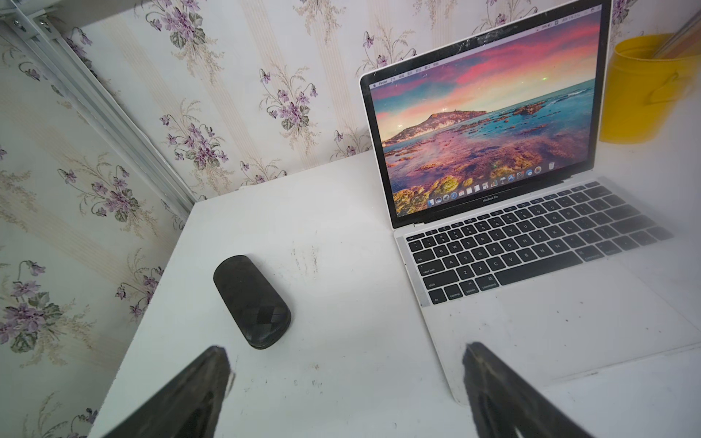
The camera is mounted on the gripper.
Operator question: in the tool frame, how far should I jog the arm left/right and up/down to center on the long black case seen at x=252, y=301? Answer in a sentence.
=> Move 12.3 centimetres to the left and 15.0 centimetres down.
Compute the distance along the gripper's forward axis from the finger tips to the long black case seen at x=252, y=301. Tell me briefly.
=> 17.7 centimetres forward.
